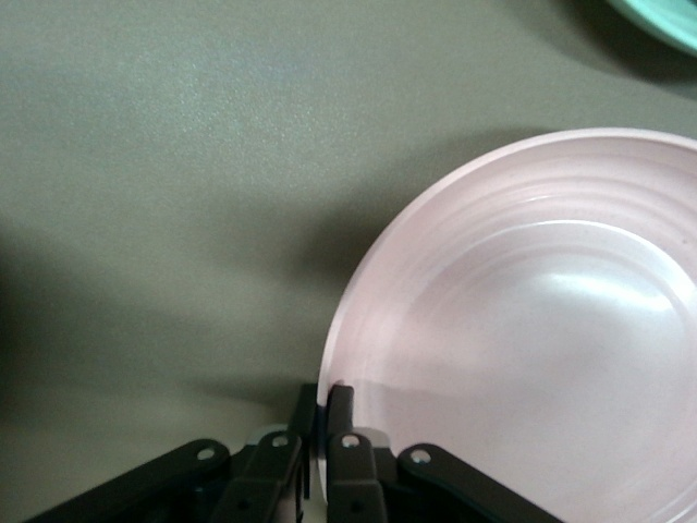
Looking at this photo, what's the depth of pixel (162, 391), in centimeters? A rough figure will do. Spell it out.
seventeen centimetres
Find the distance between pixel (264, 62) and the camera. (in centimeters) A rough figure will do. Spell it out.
fifteen centimetres
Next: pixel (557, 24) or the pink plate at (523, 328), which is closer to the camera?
pixel (557, 24)
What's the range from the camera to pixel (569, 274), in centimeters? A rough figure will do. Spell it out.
seventeen centimetres
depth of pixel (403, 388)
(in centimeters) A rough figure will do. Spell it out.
eighteen centimetres
